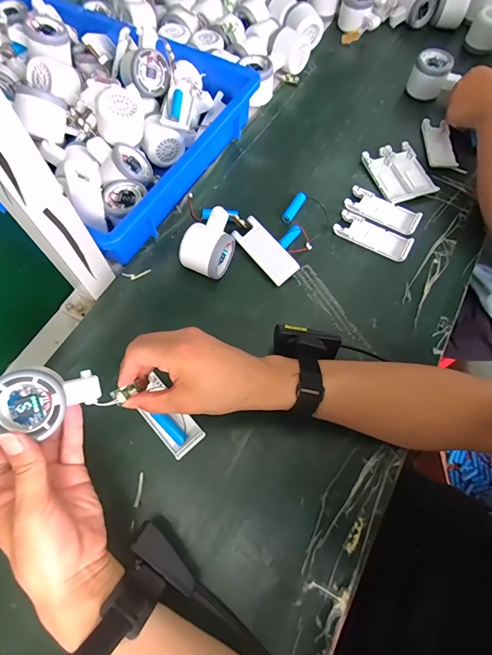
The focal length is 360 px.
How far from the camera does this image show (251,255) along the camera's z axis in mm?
484

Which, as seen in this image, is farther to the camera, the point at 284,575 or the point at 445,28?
the point at 445,28

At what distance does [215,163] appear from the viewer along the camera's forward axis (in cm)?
53.9

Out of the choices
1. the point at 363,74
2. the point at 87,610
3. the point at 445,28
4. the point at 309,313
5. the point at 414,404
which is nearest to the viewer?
the point at 87,610

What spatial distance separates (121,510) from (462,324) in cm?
63.4

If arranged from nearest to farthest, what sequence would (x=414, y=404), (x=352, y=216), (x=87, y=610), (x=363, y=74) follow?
(x=87, y=610) → (x=414, y=404) → (x=352, y=216) → (x=363, y=74)

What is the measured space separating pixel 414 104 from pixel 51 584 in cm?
81.7

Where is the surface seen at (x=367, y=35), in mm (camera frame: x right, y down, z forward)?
(238, -572, 702)

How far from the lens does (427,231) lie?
0.516 meters

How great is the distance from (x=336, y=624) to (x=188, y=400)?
0.833ft

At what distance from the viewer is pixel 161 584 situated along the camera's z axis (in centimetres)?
30.8

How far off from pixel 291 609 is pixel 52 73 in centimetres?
69.6

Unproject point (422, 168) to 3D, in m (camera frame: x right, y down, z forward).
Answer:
(0.274, -0.247, 0.556)

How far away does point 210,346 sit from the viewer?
32.5 centimetres

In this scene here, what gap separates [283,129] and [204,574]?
64.5cm

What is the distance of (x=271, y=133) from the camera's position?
0.600 metres

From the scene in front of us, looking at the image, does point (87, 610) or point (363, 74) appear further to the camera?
point (363, 74)

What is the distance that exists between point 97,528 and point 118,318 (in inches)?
9.11

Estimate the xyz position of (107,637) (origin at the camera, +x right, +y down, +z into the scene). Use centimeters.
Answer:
(-10.1, 22.7, 26.2)

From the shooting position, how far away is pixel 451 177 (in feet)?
1.810

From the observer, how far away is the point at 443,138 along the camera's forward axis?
578 millimetres

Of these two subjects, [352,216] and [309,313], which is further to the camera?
[352,216]

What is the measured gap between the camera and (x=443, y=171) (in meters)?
0.555
